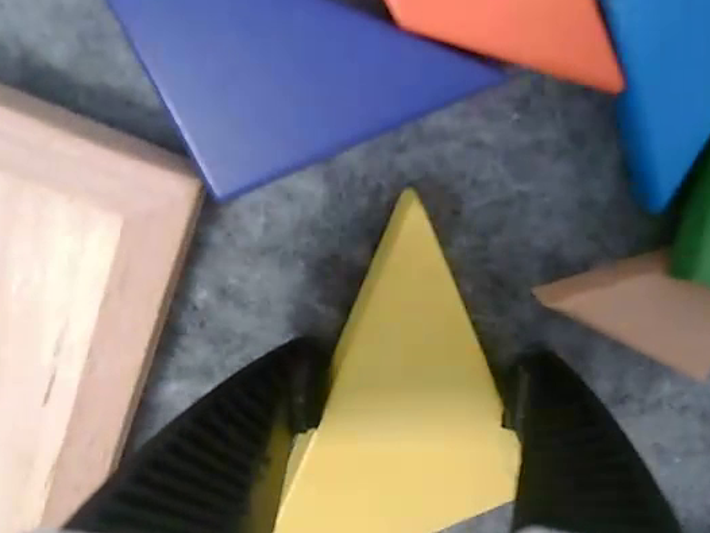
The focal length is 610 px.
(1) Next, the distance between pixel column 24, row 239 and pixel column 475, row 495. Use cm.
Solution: Roughly 9.9 centimeters
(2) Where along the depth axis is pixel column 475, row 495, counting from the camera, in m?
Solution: Roughly 0.125 meters
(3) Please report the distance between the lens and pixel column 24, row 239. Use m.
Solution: Roughly 0.109 meters
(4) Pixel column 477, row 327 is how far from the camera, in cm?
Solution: Roughly 11.6 centimeters
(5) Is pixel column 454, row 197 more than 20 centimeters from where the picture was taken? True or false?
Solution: False
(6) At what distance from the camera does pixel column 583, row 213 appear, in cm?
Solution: Roughly 10.6 centimeters
